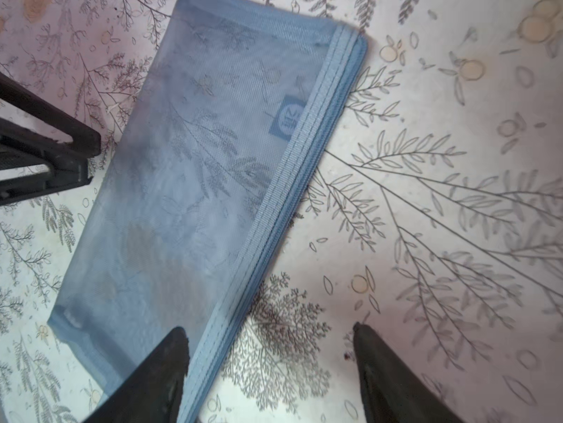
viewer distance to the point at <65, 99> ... 17.0 cm.
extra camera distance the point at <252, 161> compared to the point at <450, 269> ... 2.5 cm.
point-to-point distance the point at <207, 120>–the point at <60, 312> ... 16.5 cm.
